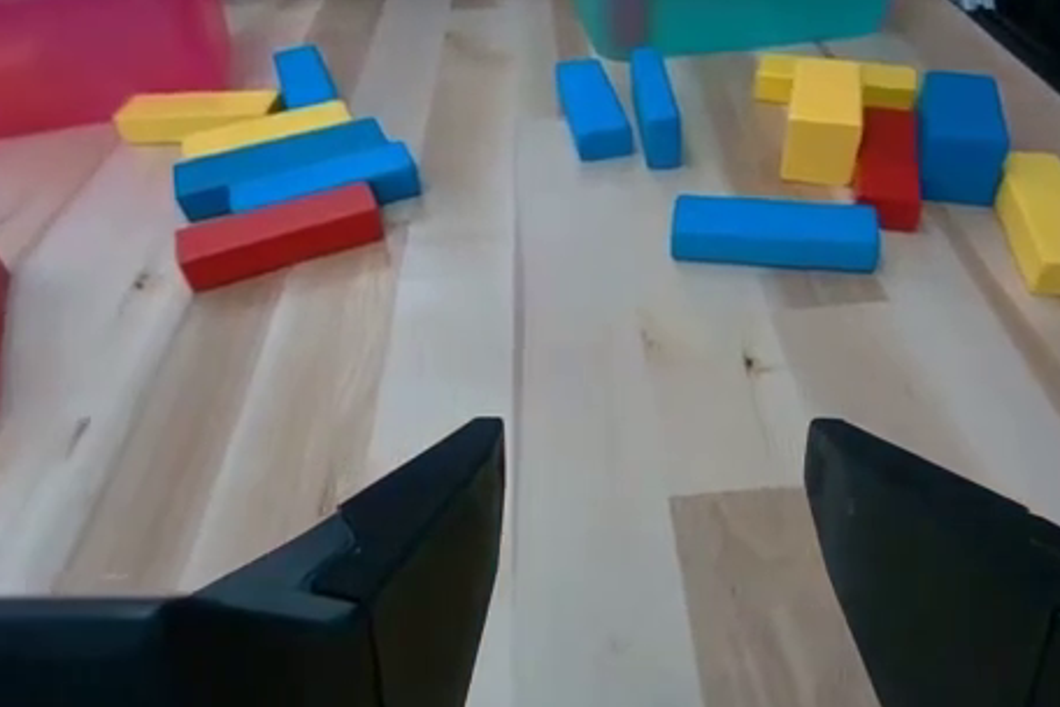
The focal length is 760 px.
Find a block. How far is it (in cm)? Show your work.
Position in the image: (775, 231)
Edge pixels: (670, 227), (879, 239)
Size in pixels = √((879 - 670)² + (239 - 227)²) = 209 px
Actual size ≈ 7.5 cm
Distance from the camera = focal length × actual size / size in pixels = 760 × 7.5 / 209 = 27.3 cm
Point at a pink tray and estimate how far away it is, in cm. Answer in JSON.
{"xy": [29, 43], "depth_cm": 35.6}
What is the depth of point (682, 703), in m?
0.17
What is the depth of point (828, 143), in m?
0.31
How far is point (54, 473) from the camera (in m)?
0.22
